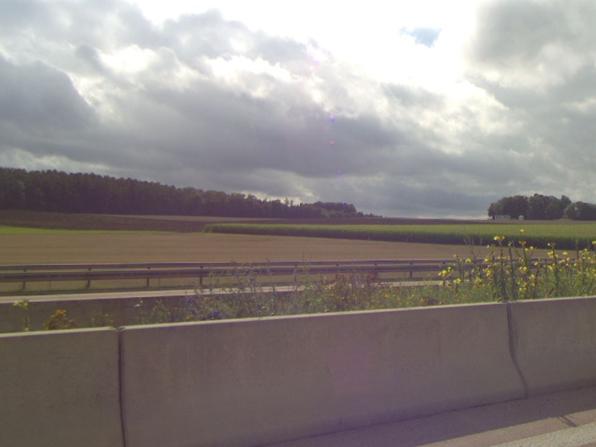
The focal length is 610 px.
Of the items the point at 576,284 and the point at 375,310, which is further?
the point at 576,284

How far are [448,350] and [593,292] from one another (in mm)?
2089

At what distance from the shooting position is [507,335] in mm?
5592

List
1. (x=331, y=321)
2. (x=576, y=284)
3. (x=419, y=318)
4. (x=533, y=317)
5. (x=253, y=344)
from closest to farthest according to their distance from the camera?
1. (x=253, y=344)
2. (x=331, y=321)
3. (x=419, y=318)
4. (x=533, y=317)
5. (x=576, y=284)

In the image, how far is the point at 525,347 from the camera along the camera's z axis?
224 inches

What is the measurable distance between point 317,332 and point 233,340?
70cm

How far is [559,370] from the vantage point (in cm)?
567

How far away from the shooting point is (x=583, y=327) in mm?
6065

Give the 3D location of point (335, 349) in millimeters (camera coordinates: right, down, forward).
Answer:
(304, 940, 4742)

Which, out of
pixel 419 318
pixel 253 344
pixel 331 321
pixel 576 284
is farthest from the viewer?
pixel 576 284

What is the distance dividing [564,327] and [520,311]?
2.14 ft

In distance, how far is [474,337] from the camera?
17.7ft

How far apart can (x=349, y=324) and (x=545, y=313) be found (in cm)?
228

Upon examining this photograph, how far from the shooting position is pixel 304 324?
4.63m

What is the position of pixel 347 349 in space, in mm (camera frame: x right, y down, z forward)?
(399, 954, 4772)

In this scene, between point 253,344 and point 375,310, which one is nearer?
point 253,344

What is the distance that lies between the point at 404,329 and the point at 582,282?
282 centimetres

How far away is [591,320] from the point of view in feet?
20.2

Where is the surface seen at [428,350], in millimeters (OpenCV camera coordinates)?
(1125, 1045, 5129)

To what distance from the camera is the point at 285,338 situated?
456 centimetres

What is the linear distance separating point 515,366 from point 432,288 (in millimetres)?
1112

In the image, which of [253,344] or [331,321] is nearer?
[253,344]

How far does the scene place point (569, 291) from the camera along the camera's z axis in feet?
23.1
